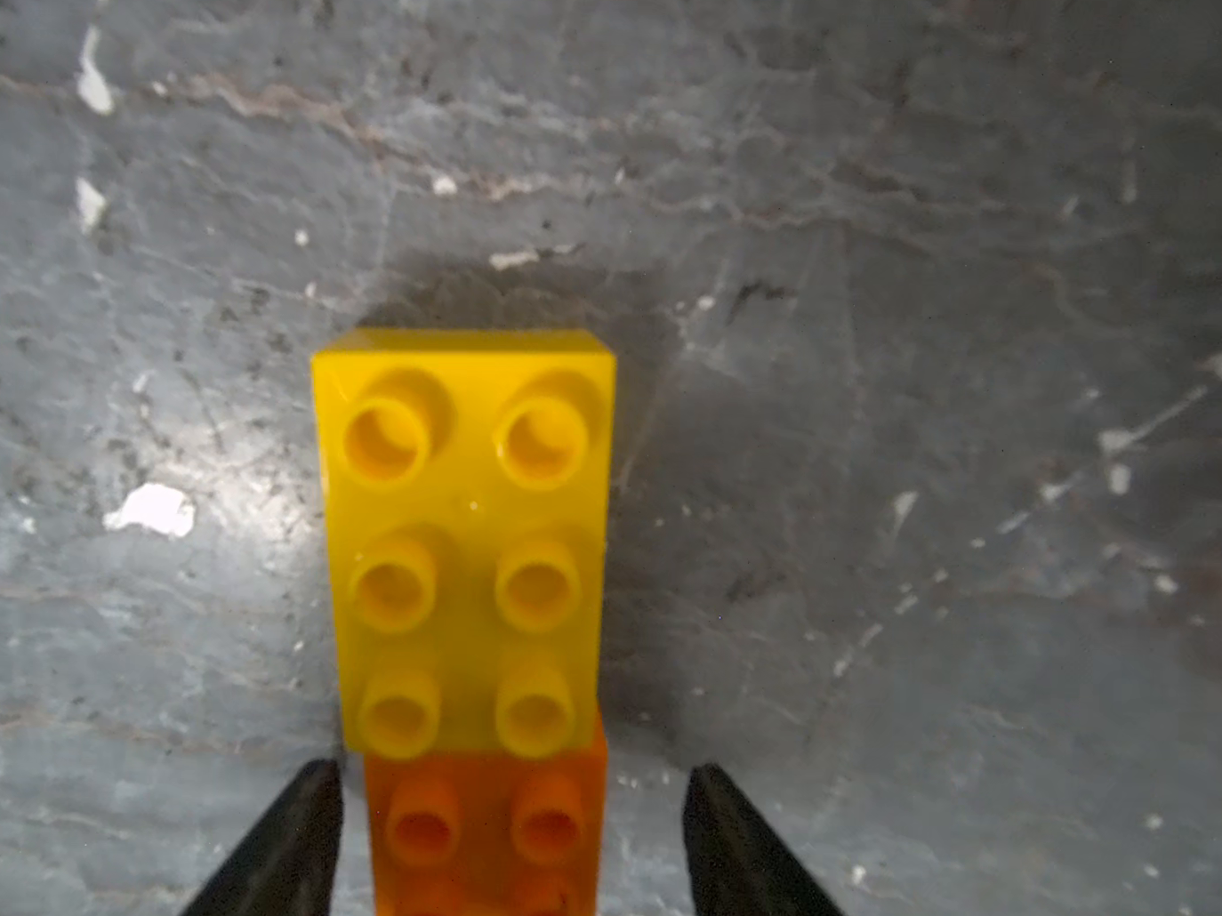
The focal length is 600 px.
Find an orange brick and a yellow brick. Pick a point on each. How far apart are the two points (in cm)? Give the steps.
Orange brick: pixel (484, 824), depth ≈ 8.1 cm
Yellow brick: pixel (466, 421), depth ≈ 6.4 cm
Difference across the image ≈ 5.0 cm
Depth difference = 8.1 - 6.4 = 1.7 cm
Total distance = √(difference across the image² + depth difference²) = √(5.0² + 1.7²) = 5.3 cm
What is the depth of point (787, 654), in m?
0.096
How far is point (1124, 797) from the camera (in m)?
0.108
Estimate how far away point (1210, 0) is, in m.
0.071
